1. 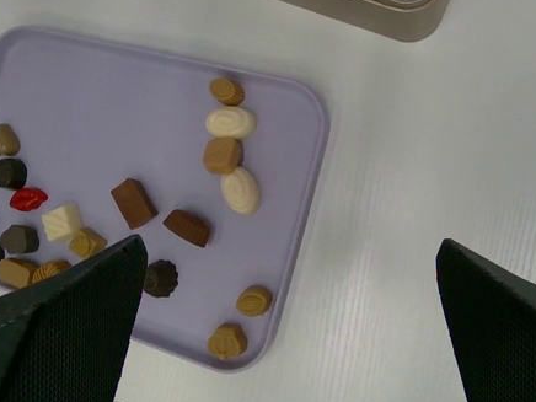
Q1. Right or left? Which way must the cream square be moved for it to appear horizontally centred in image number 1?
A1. right

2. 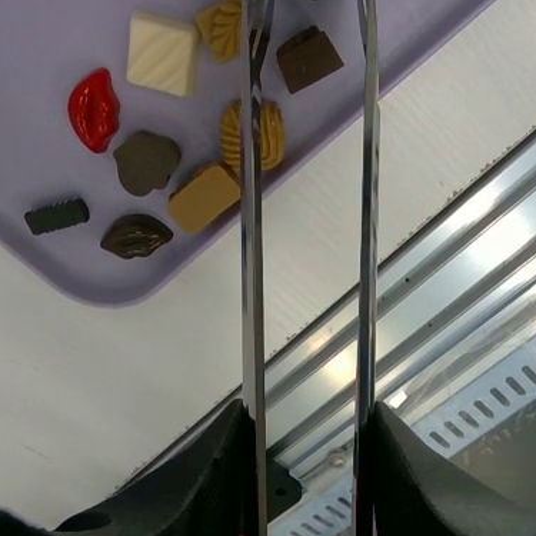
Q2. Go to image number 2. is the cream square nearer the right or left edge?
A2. left

